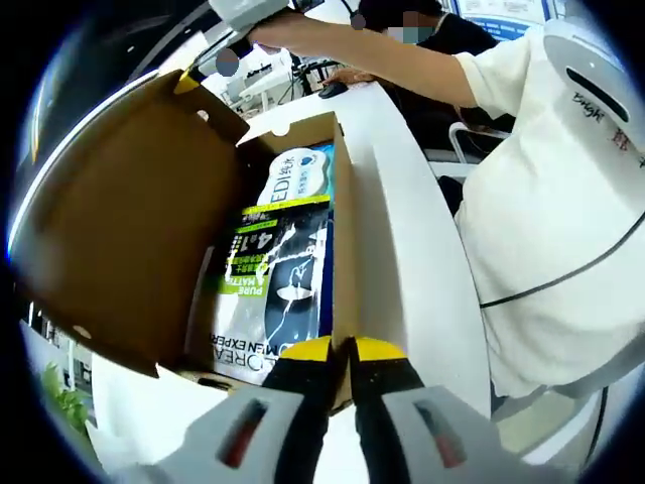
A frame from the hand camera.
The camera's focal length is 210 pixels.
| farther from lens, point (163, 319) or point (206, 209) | point (206, 209) |
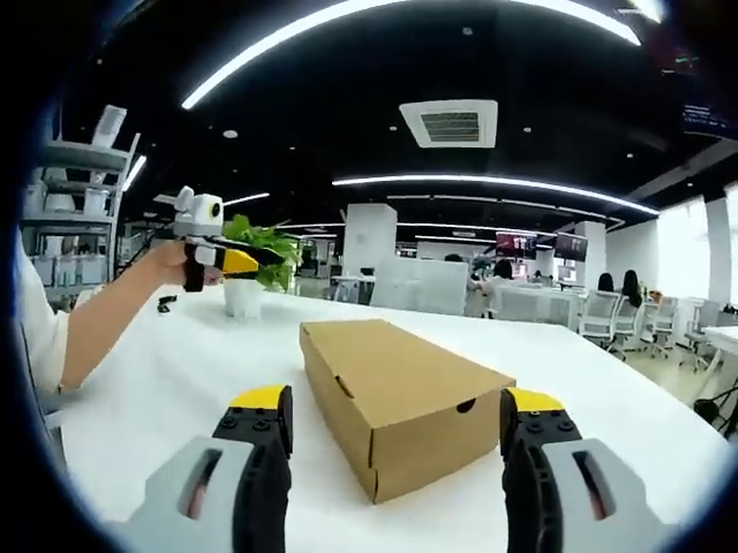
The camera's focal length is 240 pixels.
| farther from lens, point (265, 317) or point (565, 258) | point (565, 258) |
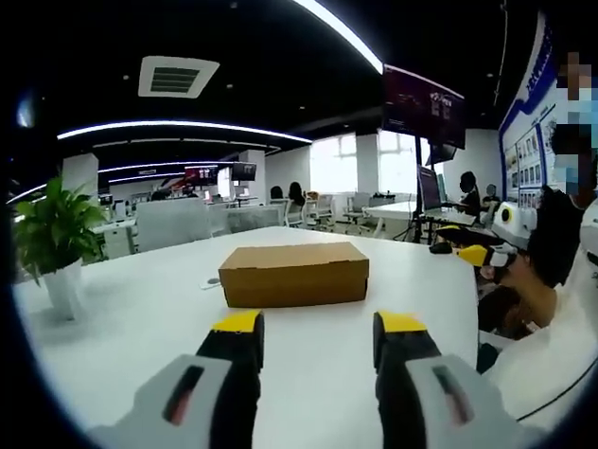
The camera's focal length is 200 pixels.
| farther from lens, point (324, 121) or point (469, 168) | point (324, 121) |
